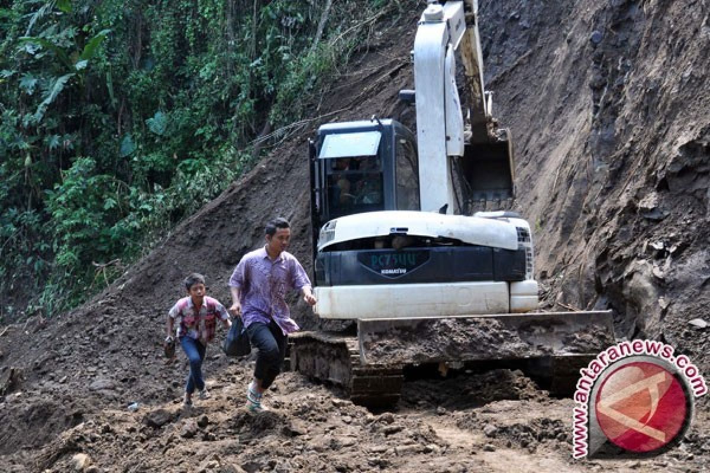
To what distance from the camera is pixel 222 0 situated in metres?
25.5

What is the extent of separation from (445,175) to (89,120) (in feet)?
54.7

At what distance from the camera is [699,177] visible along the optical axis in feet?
36.9

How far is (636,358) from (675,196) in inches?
238

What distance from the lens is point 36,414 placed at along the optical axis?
15492 mm

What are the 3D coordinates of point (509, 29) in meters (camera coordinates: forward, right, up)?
(21.08, 2.83, 3.78)

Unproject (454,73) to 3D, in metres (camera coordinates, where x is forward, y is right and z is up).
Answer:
(11.98, 1.04, 1.70)

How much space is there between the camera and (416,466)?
758cm

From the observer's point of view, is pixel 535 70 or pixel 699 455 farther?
pixel 535 70

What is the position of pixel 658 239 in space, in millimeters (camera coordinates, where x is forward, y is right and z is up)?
(11391, 3000, -26)

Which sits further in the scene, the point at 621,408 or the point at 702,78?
the point at 702,78

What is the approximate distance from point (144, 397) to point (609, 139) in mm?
7136

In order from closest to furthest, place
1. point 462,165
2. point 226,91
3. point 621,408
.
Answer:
point 621,408 < point 462,165 < point 226,91

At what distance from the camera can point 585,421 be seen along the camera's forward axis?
6070mm

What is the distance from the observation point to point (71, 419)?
14711 millimetres

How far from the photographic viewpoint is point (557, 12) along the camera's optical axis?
20.6 m

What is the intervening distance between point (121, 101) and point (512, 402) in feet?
60.5

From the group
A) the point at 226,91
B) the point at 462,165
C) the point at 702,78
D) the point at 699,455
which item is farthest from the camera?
the point at 226,91

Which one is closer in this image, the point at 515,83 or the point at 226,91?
the point at 515,83

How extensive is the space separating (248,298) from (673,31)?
20.8ft

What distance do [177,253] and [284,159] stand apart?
272cm

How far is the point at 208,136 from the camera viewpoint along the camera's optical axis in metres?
24.5

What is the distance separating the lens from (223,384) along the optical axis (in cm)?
1480
